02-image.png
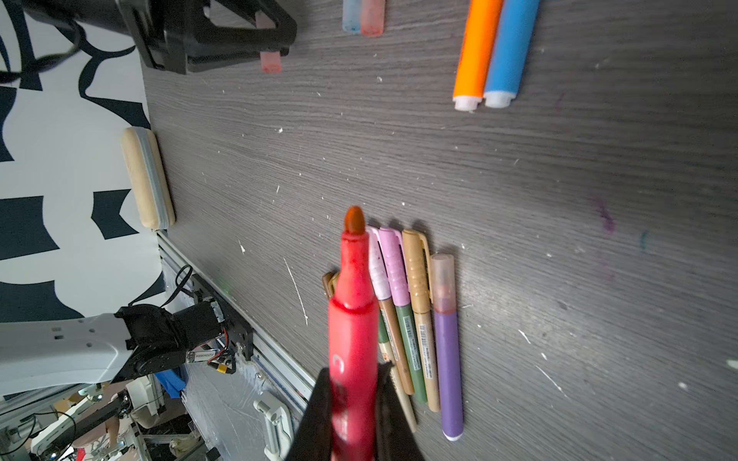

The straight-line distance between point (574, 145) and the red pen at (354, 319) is 14 centimeters.
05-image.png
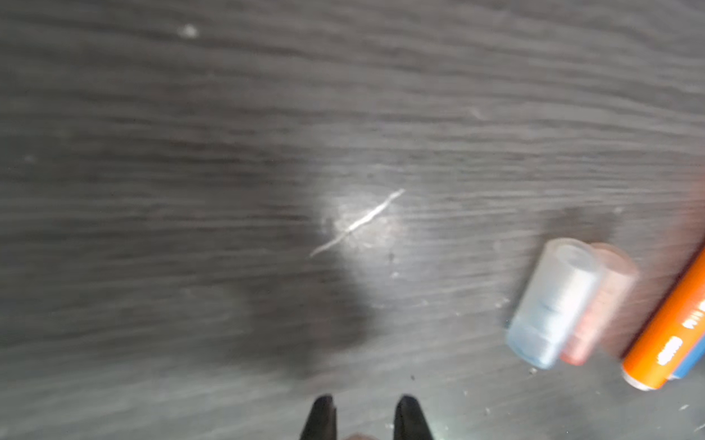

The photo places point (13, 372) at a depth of 7 centimeters.
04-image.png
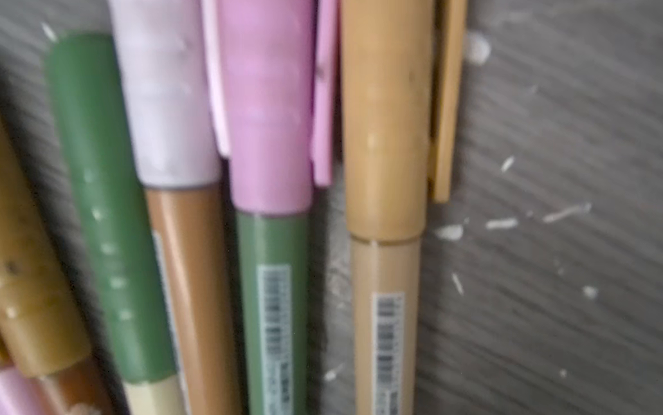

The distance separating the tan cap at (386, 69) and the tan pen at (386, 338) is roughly 4 centimeters.
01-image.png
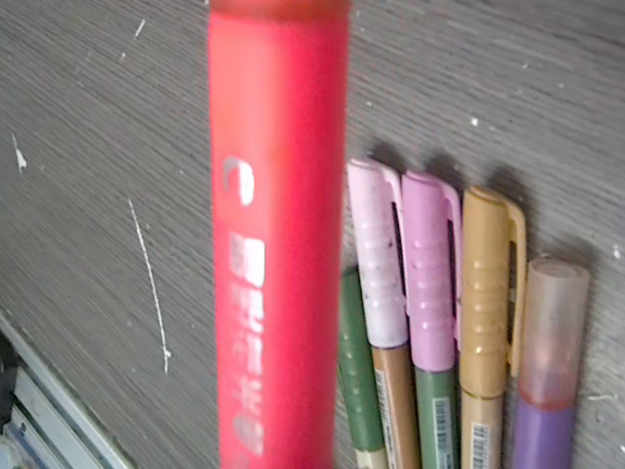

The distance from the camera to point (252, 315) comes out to 7 centimeters.
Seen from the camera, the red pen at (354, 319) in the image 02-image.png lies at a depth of 7 centimeters.
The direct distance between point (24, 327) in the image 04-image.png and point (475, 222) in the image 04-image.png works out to 9 centimeters.
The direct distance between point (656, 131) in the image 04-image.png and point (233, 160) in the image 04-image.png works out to 7 centimeters.
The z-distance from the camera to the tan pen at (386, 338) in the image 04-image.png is 7 centimeters.
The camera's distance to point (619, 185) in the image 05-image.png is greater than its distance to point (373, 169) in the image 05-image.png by 3 centimeters.
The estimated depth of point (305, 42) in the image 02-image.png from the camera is 22 centimeters.
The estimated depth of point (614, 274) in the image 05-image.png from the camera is 10 centimeters.
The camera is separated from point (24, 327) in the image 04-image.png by 10 centimeters.
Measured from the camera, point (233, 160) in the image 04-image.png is 8 centimeters away.
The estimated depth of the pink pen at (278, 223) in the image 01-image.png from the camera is 6 centimeters.
